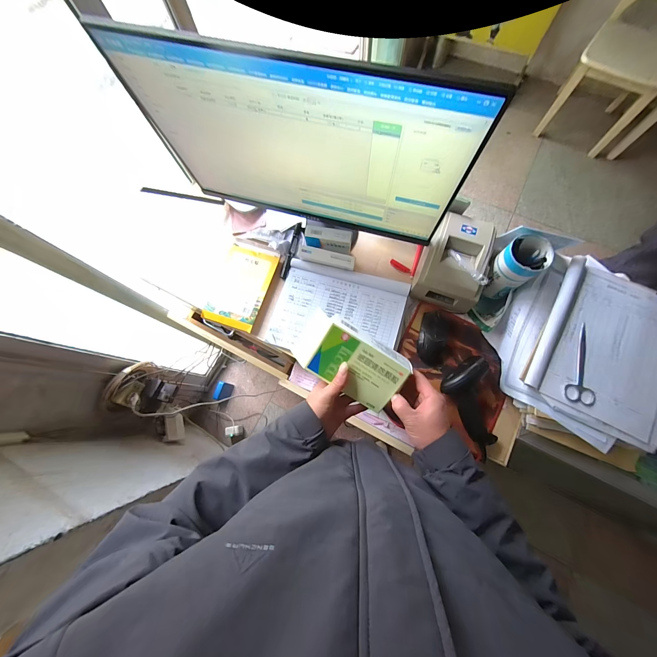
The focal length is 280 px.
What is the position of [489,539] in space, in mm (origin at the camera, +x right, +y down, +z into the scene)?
(195, 255, 334)

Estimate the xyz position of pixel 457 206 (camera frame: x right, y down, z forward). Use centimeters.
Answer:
(27.0, -25.6, 57.8)

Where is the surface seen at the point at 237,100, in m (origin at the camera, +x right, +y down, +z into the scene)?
(-0.130, -0.326, 0.395)

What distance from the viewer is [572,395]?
49.9 cm

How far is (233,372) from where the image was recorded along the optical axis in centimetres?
144.2

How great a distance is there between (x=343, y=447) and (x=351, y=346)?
0.16 meters

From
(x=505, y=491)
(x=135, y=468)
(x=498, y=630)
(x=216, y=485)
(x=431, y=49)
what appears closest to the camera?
(x=498, y=630)

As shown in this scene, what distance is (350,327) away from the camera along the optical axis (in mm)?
436

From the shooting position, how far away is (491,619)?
7.10 inches

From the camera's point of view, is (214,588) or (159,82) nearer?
(214,588)

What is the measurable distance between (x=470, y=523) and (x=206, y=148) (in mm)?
725

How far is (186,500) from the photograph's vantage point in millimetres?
328

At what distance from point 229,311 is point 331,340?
1.067ft

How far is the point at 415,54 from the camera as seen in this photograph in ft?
6.32

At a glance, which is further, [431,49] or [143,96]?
[431,49]

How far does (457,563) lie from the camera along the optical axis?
216mm

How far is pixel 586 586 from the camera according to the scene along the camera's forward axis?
4.382ft

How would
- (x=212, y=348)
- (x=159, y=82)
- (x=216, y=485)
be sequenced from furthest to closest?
(x=212, y=348), (x=159, y=82), (x=216, y=485)

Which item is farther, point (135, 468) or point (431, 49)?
point (431, 49)

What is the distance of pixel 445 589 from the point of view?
19.1 cm

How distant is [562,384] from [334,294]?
473 millimetres

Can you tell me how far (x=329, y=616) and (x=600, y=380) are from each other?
600mm

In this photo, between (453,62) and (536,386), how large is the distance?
2.52 metres
